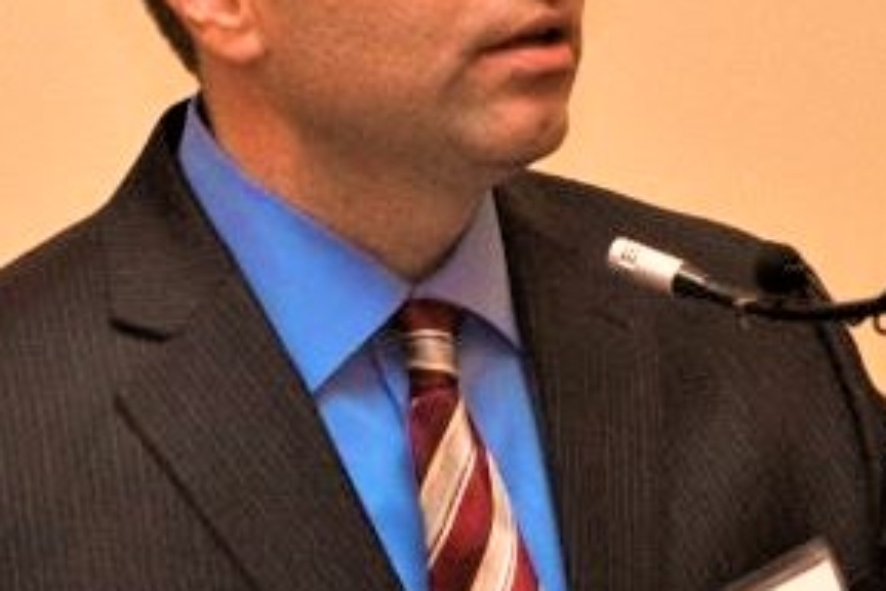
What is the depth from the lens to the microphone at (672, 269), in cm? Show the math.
Edge pixels: (608, 250), (746, 306)
True size parallel to the image plane: about 5.7 cm
Apparent size = sqrt((746 - 608)^2 + (306 - 250)^2) = 149 px
Focal length: about 6220 px
Depth = focal length * true size / apparent size = 6220 * 5.7 / 149 = 237.9 cm
